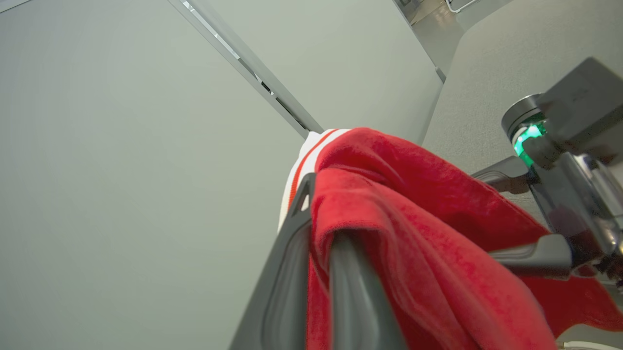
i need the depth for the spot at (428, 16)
3.136 m.
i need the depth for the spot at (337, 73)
0.897 m.
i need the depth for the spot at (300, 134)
0.786 m.
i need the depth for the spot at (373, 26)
1.049 m.
